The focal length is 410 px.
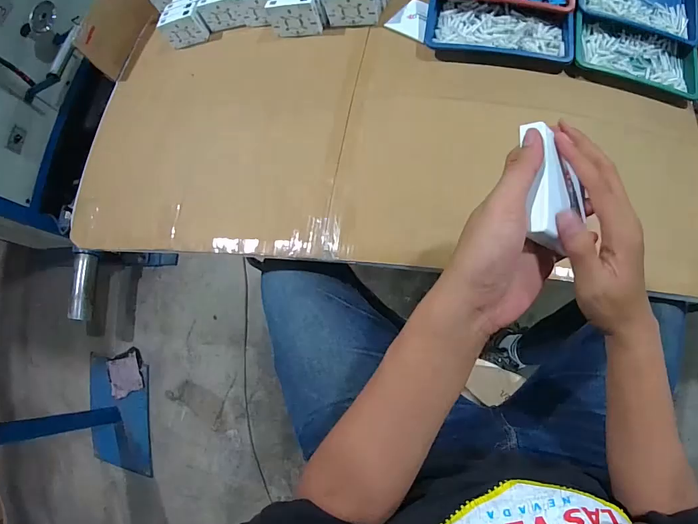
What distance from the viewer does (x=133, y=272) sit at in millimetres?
1441

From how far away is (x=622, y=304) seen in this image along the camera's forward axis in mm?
256

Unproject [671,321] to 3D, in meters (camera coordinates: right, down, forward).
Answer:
(0.472, 0.078, 0.466)

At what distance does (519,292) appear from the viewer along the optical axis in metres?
0.272

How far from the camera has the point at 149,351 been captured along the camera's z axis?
1420 millimetres

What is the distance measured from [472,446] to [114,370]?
1.543 m

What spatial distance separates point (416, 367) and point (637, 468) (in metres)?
0.237

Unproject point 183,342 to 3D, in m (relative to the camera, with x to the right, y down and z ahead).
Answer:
(-0.616, 0.265, 1.394)

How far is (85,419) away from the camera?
1.459 m

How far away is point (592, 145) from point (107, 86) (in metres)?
0.946

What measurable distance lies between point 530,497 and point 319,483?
188mm

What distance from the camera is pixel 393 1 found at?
0.623 meters

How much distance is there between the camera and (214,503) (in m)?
1.273

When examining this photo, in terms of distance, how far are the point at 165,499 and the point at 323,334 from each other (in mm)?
1349

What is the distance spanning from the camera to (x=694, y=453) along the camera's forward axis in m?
0.897

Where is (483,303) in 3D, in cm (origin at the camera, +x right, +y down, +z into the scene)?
(8.9, 2.7, 26.2)

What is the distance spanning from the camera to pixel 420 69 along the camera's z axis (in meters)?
0.590
